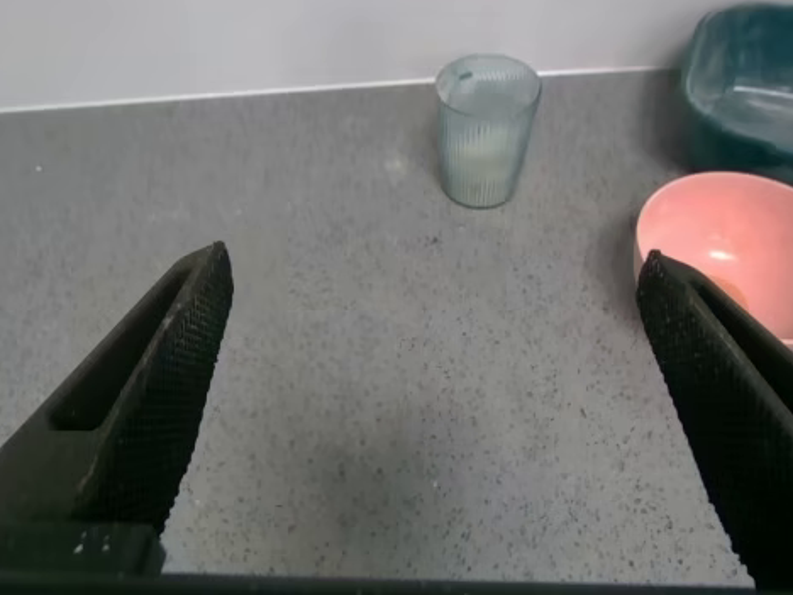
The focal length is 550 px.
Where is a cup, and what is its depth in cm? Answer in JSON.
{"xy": [487, 129], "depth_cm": 41.8}
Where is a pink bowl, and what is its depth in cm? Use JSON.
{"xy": [754, 277], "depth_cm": 41.6}
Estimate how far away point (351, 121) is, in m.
0.588
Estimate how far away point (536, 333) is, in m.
0.421
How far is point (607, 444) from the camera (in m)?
0.366
